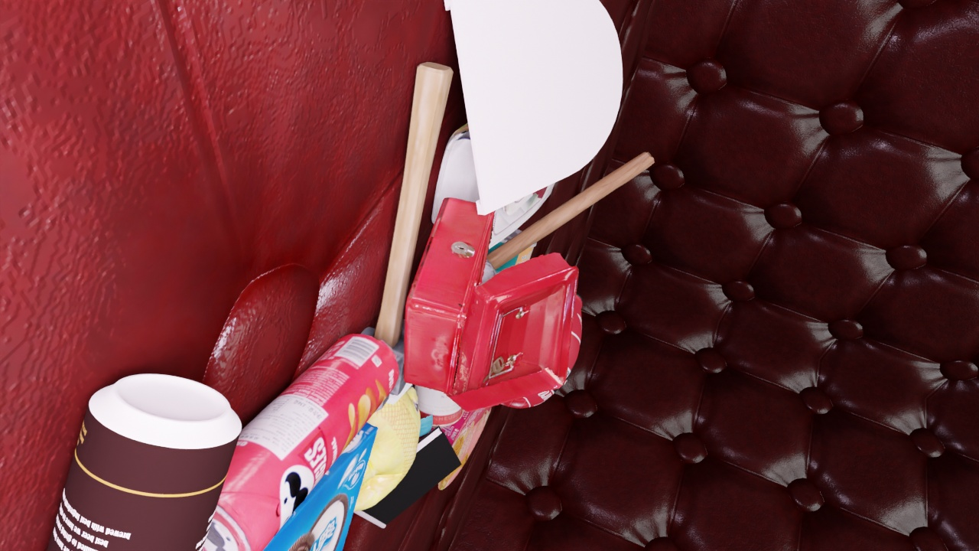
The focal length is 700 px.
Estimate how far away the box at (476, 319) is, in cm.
67.3
